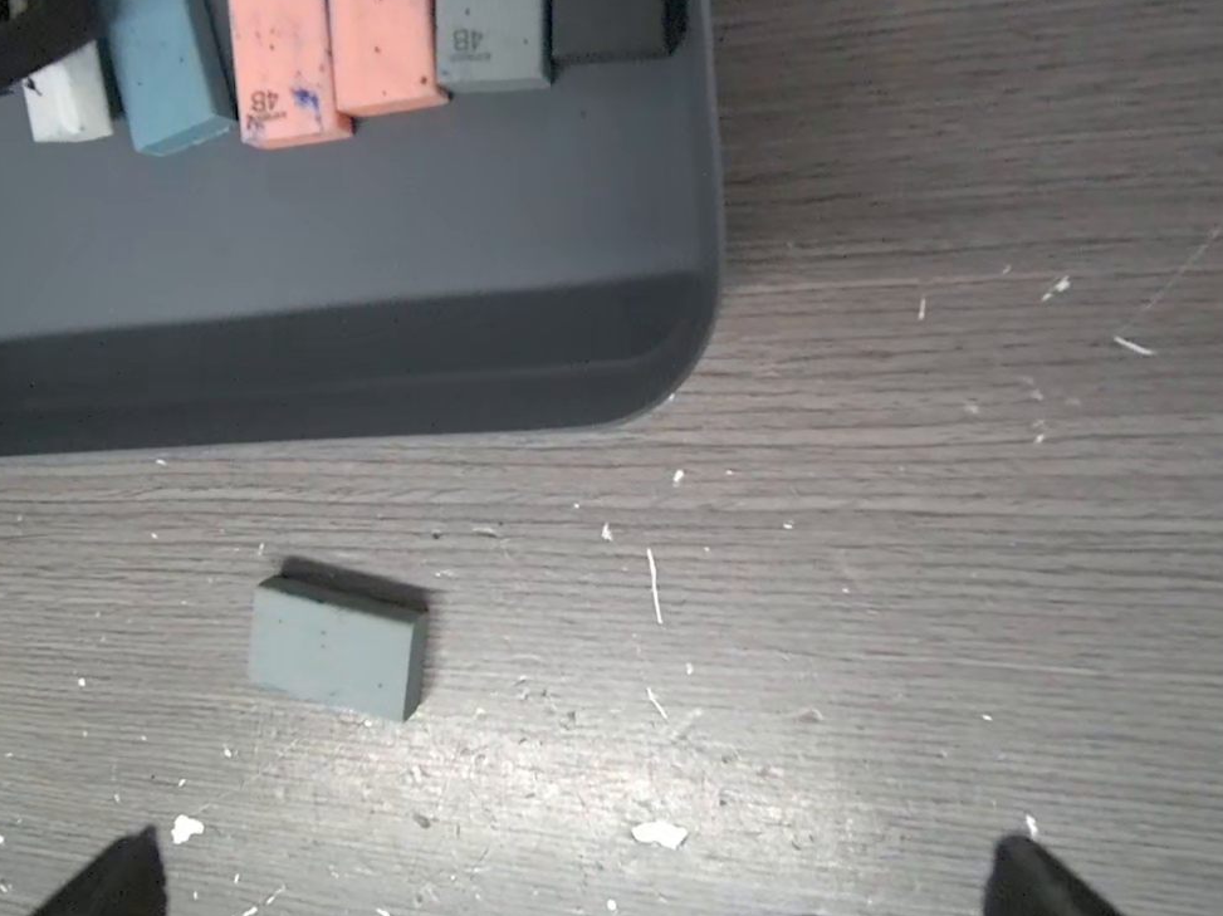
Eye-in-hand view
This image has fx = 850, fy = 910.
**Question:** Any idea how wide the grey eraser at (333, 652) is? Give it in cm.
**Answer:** 2.8

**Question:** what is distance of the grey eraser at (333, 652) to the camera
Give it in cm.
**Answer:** 21.4

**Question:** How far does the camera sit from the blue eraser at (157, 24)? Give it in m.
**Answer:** 0.205

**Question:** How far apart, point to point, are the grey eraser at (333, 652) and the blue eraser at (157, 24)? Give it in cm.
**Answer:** 15.0

